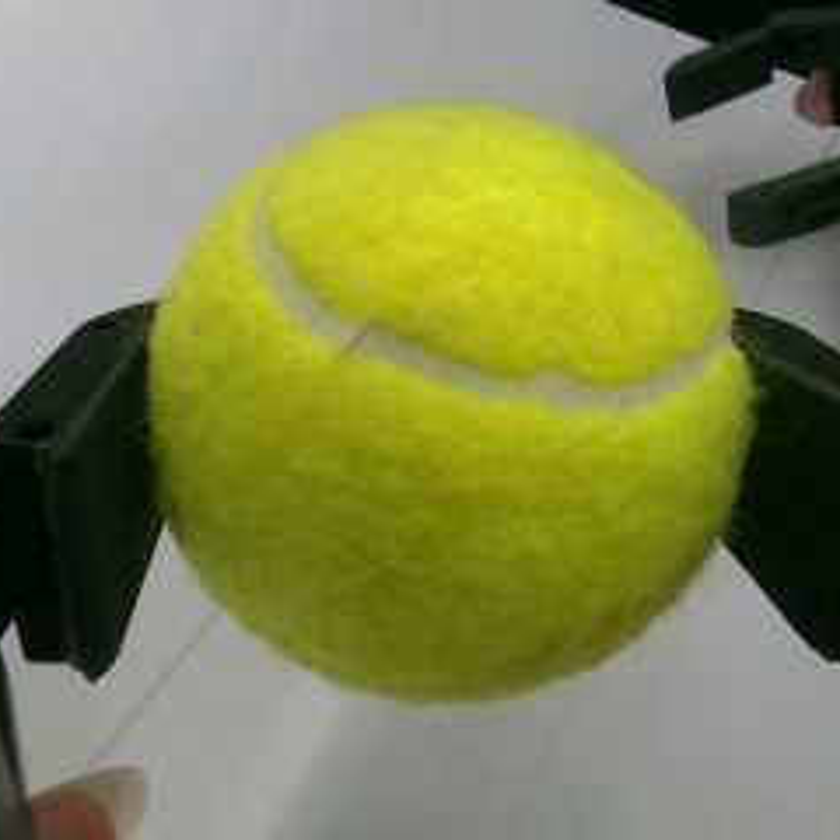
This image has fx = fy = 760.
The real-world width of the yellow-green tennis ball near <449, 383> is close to 2.6 in.
